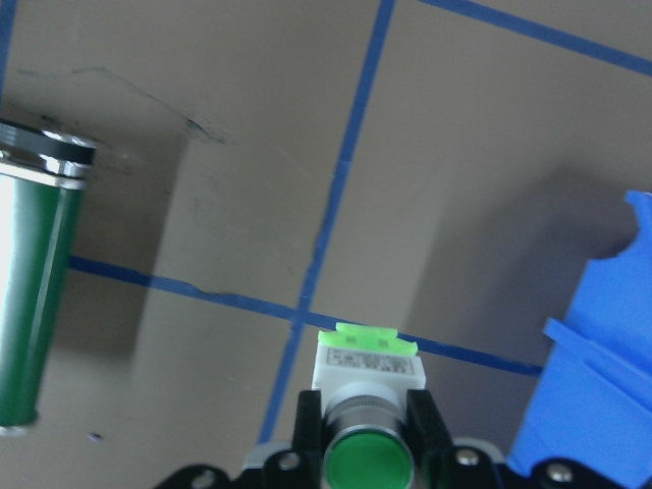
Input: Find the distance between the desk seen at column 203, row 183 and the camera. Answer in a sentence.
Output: The z-distance from the camera to the desk seen at column 203, row 183 is 33.2 cm.
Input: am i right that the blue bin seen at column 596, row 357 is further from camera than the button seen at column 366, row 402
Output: Yes.
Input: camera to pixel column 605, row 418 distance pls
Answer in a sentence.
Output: The camera sees pixel column 605, row 418 at a depth of 29.5 cm.
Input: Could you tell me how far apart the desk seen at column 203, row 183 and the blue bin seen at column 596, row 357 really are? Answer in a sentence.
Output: The vector from the desk seen at column 203, row 183 to the blue bin seen at column 596, row 357 has a length of 29.1 cm.
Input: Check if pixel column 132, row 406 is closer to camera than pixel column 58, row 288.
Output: No.
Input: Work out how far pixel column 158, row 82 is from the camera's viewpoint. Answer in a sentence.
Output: Relative to the camera, pixel column 158, row 82 sits at a depth of 31.8 cm.
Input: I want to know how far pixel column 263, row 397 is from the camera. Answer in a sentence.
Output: Pixel column 263, row 397 lies at roughly 36.4 cm from the camera.
